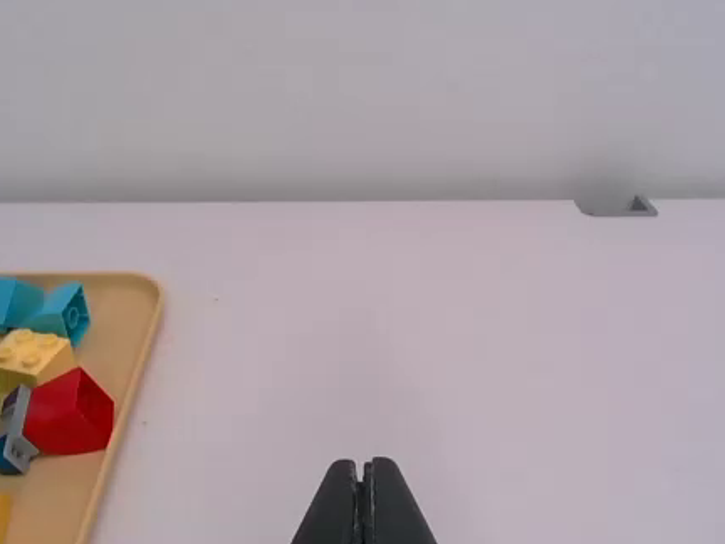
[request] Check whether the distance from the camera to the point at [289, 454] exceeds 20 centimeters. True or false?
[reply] true
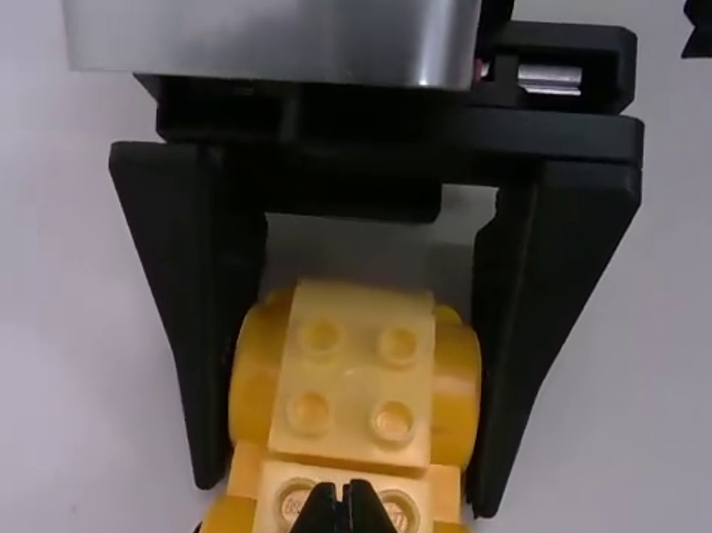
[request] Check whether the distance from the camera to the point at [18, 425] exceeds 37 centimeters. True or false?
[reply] false
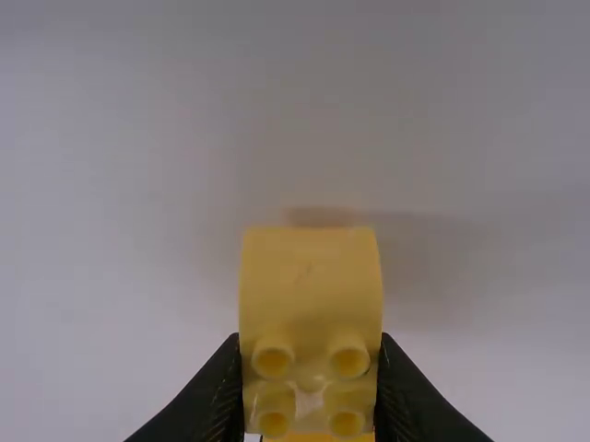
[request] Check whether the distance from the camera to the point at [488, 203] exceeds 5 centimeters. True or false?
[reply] true
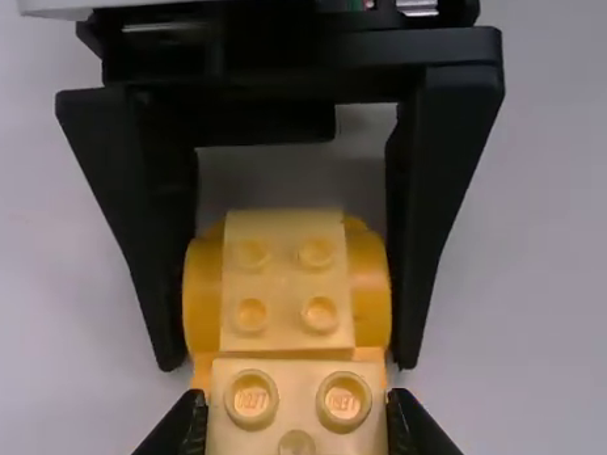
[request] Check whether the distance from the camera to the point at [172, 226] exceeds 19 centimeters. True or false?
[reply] false
